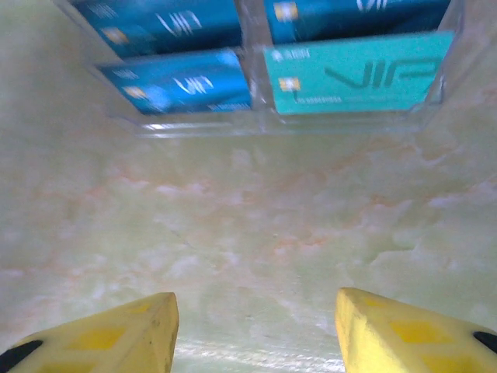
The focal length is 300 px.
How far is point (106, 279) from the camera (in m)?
0.22
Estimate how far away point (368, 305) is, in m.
0.08
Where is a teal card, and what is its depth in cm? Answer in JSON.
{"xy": [384, 73], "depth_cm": 15.5}
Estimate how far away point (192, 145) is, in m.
0.21
